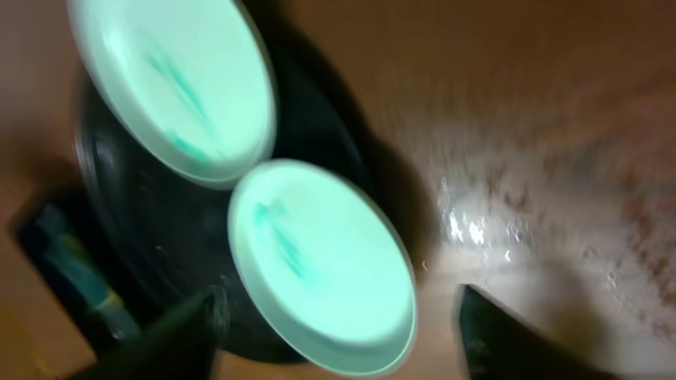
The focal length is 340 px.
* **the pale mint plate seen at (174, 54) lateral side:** left
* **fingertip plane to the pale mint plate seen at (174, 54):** 21.7 centimetres
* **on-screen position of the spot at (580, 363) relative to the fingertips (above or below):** below
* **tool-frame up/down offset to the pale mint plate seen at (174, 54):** up 5.6 centimetres
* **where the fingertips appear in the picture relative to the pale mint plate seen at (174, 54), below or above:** below
